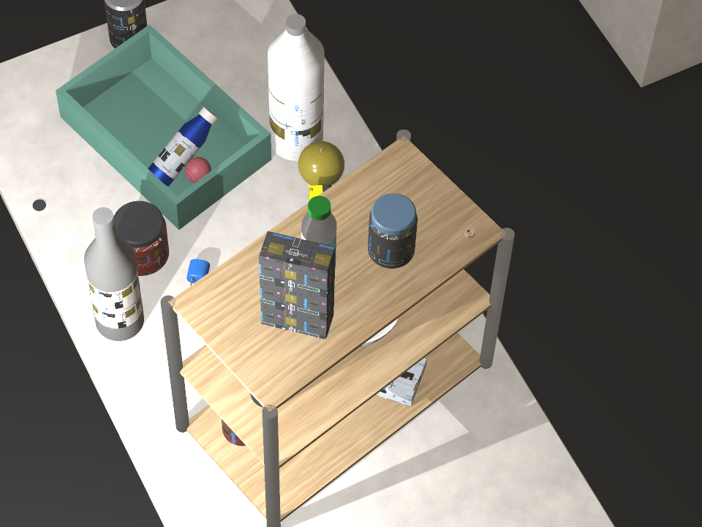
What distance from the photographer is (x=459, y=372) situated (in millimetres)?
3030

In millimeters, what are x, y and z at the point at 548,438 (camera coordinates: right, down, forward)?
(298, 264, 2984)

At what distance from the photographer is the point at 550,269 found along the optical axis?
3.849 metres

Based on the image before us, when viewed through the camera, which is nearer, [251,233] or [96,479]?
[251,233]

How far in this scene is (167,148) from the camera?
3161 millimetres

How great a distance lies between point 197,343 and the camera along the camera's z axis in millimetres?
3055

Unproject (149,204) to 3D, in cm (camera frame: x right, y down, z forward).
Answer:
(-31.3, -9.2, 306.9)

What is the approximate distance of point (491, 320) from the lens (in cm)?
291.5

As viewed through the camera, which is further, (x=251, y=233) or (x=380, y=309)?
(x=251, y=233)

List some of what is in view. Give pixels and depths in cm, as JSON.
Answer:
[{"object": "ball", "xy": [197, 169], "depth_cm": 317.1}, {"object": "jar", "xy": [144, 234], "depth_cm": 304.0}]

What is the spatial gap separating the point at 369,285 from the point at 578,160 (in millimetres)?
1396

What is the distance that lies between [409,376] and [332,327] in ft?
1.247

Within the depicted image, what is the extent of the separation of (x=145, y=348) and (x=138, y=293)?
106 mm

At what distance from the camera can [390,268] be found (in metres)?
2.685

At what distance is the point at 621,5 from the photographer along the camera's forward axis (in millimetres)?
4008

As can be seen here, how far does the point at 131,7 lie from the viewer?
10.630 ft

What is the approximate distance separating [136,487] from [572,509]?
98.3 cm
